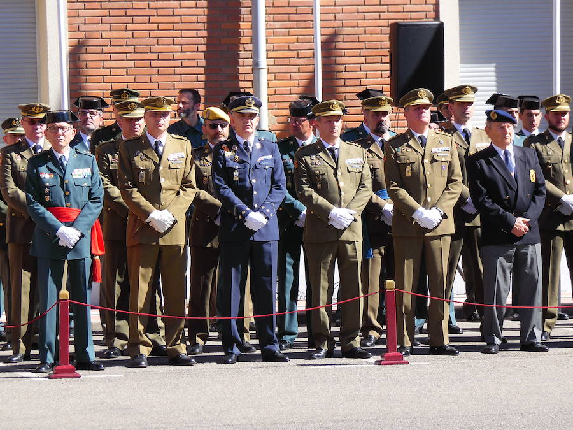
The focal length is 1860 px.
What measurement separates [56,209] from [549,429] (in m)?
5.64

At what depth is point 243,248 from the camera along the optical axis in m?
16.1

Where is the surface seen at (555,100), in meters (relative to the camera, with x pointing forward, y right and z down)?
(17.99, 2.61, -1.10)

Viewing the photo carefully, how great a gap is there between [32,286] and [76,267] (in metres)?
1.80

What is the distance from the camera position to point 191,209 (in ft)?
61.1

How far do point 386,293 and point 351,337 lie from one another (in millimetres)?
1093

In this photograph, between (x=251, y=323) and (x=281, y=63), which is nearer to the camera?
(x=251, y=323)

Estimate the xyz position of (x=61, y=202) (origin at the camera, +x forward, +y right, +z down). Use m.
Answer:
(15.42, -1.87, -0.11)

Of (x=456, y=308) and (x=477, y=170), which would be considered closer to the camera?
(x=477, y=170)

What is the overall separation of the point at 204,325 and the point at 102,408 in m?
4.79

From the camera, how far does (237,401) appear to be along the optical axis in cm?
1283

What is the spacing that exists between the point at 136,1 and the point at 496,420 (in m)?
13.5

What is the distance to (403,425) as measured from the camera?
37.5 ft

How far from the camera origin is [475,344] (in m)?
17.2

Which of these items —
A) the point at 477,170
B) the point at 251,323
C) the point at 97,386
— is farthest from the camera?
the point at 251,323

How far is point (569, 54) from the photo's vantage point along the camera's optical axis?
2571 cm

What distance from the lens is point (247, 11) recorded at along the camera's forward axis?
2436cm

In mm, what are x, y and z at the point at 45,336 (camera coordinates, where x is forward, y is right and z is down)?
(15395, -1997, 1008)

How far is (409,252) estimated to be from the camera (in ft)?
53.5

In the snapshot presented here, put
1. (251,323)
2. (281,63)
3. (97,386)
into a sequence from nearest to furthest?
(97,386) → (251,323) → (281,63)

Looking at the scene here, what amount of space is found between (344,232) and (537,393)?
3511mm

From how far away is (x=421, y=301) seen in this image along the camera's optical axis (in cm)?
1821

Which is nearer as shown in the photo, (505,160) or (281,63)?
(505,160)
